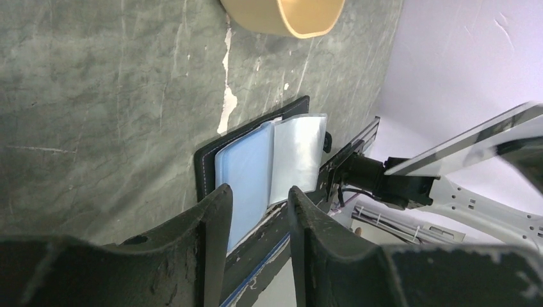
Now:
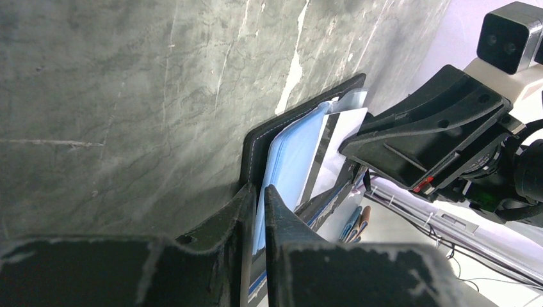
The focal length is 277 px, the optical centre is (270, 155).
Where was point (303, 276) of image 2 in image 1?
on the gripper
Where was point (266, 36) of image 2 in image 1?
[195, 75]
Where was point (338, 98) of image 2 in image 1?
[281, 118]
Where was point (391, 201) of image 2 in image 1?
[378, 219]
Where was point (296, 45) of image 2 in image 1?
[225, 80]
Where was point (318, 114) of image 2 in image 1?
[260, 132]
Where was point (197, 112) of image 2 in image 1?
[146, 131]
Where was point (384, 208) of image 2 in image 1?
[373, 227]
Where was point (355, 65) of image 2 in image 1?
[294, 92]
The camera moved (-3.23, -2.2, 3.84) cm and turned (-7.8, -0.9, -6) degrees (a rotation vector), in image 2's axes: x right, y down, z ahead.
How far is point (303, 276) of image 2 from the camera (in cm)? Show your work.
Match in image 1: it moves with the camera, so can't triangulate
Depth ≈ 3.1 cm
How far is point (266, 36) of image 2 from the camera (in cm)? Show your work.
Match in image 1: (195, 75)
Lens distortion: small
With the camera's turn undone = (195, 75) rotated by (7.8, 0.9, 6) degrees = (207, 25)
Parallax in x = 207 - 266 = -59 px
Pixels from centre = 207 - 270 = -63 px
Depth = (focal length × move right - pixels from centre × move ahead) / parallax = (277 × (-3.23) - (-63) × 3.84) / (-59) = (-894.71 - (-241.92)) / (-59) = -652.79 / (-59) = 11.1 cm
